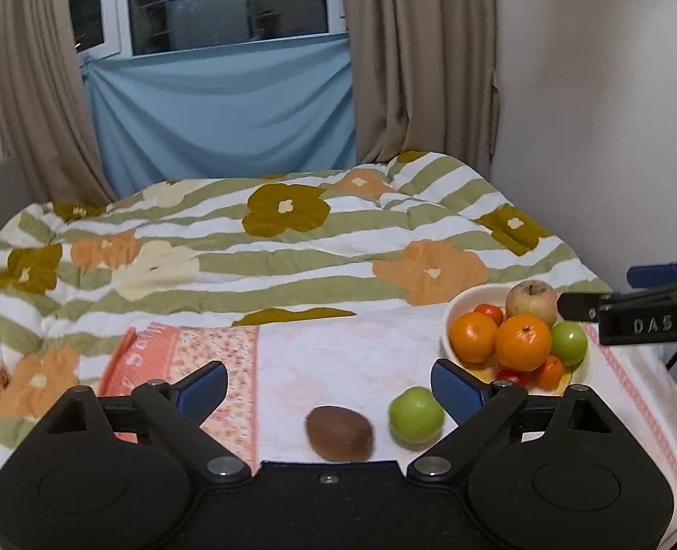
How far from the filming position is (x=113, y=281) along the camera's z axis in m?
0.797

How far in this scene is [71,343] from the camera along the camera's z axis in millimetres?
642

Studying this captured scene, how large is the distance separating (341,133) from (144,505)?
1.582m

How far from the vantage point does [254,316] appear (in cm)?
72.5

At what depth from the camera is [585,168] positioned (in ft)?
2.971

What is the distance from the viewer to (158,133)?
1285mm

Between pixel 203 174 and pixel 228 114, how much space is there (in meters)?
0.289

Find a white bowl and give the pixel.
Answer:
[453,316]

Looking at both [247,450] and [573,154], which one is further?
[573,154]

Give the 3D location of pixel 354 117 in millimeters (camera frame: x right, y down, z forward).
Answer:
(65, -632, 1308)

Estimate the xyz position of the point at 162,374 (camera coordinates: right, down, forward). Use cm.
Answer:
(-20.7, 11.7, 36.4)

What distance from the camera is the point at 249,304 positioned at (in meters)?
0.755

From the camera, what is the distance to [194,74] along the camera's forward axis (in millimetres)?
1190

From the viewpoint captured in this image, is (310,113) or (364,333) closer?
(364,333)

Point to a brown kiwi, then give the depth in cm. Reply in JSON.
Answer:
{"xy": [339, 433], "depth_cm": 28.1}

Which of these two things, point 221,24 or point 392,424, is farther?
point 221,24

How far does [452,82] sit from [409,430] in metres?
1.387

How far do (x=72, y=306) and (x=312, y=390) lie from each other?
775mm

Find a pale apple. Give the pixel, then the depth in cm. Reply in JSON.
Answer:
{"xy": [531, 302], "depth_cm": 36.6}

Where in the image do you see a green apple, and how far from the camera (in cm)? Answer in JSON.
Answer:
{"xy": [569, 343], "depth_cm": 32.8}

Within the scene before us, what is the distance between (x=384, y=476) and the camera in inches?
2.30
